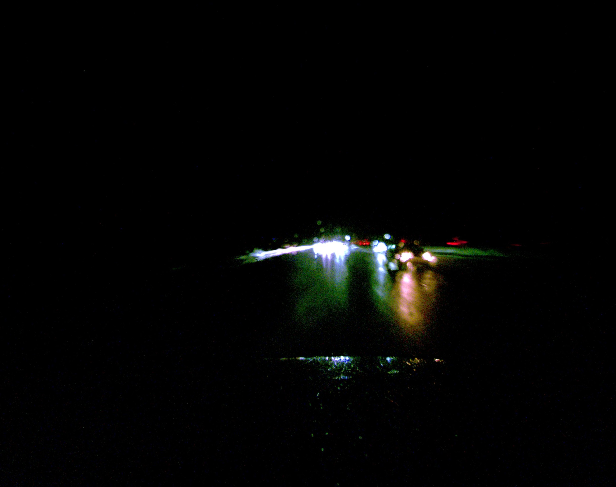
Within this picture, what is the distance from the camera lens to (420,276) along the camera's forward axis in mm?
9996

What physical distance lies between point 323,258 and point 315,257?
2.51 metres

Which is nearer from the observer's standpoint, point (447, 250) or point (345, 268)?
point (345, 268)

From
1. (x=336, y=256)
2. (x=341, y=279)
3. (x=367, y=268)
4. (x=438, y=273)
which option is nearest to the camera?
(x=341, y=279)

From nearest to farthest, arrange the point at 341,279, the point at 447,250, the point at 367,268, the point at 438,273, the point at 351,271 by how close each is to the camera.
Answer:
the point at 341,279 < the point at 438,273 < the point at 351,271 < the point at 367,268 < the point at 447,250

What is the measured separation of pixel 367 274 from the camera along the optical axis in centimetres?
1142

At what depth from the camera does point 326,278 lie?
10529mm

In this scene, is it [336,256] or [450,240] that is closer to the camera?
[336,256]

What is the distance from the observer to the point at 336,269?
1382cm

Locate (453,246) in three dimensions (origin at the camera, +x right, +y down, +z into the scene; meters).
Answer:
(14.28, 0.08, 21.44)

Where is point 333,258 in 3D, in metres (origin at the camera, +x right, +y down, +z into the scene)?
(2.58, 1.36, 23.14)

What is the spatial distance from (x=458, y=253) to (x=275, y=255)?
60.0ft

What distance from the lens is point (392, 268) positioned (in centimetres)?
1352

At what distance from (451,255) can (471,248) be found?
95.9 inches

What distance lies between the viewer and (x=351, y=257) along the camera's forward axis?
23293 mm

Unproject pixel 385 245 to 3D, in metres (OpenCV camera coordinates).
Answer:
(5.66, -0.01, 16.08)

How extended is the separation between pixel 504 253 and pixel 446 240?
5419 centimetres

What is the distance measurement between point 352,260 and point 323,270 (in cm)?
672

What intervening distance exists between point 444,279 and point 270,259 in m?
17.0

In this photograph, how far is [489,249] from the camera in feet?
52.0

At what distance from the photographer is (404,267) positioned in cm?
1422

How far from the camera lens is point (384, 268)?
44.6 ft

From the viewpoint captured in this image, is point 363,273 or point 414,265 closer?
point 363,273
